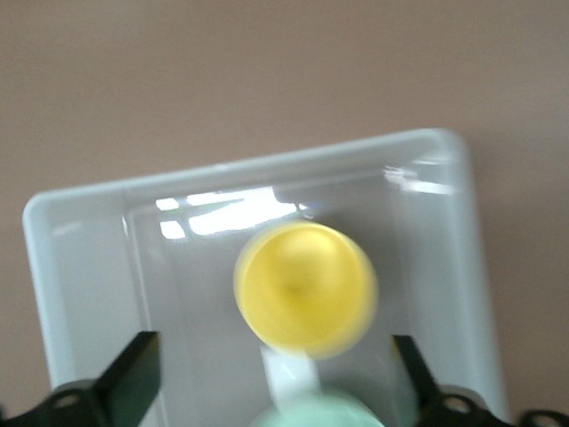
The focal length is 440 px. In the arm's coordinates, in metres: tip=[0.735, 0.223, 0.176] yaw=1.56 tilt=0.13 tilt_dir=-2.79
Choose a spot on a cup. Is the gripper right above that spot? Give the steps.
Cup: pixel (306, 290)
Spot straight below the gripper: (297, 300)
Error right in the image ≈ 0.006 m
Error up in the image ≈ 0.005 m
Image right, in the arm's axes = (cos(yaw), sin(yaw)) = (cos(1.56), sin(1.56)) = (0.011, 1.000)
Image up, in the arm's axes = (-sin(yaw), cos(yaw)) = (-1.000, 0.011)
Move = error right × image right + error up × image up = 0.006 × (0.011, 1.000) + 0.005 × (-1.000, 0.011) = (-0.005, 0.006) m
Target = tip + move = (0.735, 0.223) + (-0.005, 0.006) = (0.730, 0.229) m
Distance to move = √((-0.005)² + 0.006²) = 0.008 m
Lined up (within 0.02 m)? 0.008 < 0.02, so yes
